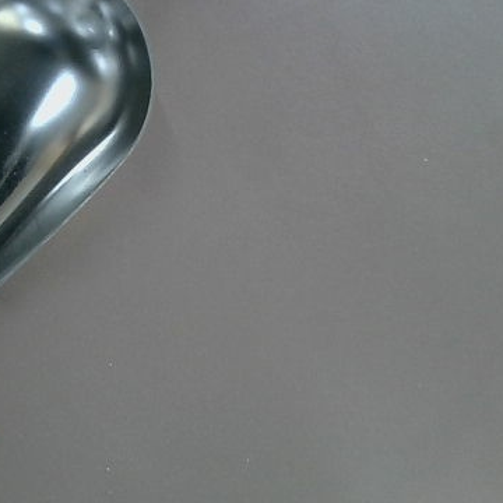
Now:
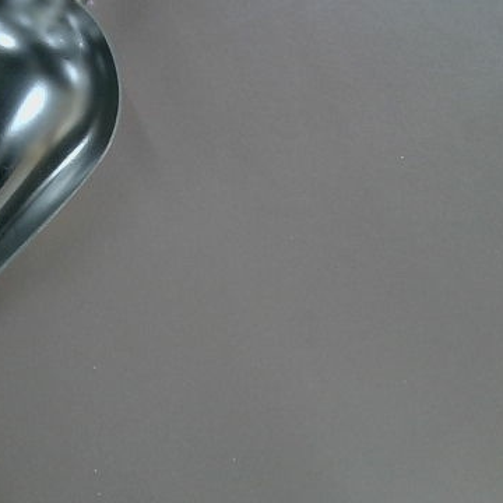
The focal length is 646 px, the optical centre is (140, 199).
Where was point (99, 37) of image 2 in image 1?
[134, 25]
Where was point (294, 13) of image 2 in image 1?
[324, 10]
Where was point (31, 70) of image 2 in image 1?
[58, 59]
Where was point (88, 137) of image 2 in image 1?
[117, 129]
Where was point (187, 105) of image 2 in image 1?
[213, 100]
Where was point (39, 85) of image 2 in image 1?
[66, 75]
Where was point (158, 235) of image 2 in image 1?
[179, 232]
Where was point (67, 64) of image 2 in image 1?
[96, 54]
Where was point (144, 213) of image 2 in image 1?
[166, 208]
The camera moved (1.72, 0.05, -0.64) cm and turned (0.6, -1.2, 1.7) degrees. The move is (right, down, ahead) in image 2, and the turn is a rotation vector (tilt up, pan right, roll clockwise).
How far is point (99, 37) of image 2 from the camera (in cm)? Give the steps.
Same point in image 1: (134, 25)
Lens distortion: small
Without the rotation = (134, 25) rotated by (-0.6, 1.2, -1.7) degrees = (142, 32)
Disparity in x = 142 - 99 = 43 px
Pixels from centre = 142 - 140 = 2 px
Depth = (focal length · move right - pixels from centre · move ahead) / disparity = (646 · 1.72 - 2 · (-0.64)) / 43 = (1111.12 - (-1.28)) / 43 = 1112.4 / 43 = 25.9 cm
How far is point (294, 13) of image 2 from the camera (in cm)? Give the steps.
Same point in image 1: (324, 10)
Lens distortion: small
Without the rotation = (324, 10) rotated by (-0.6, 1.2, -1.7) degrees = (333, 11)
Disparity in x = 333 - 294 = 39 px
Pixels from centre = 333 - 140 = 193 px
Depth = (focal length · move right - pixels from centre · move ahead) / disparity = (646 · 1.72 - 193 · (-0.64)) / 39 = (1111.12 - (-123.52)) / 39 = 1234.64 / 39 = 31.7 cm
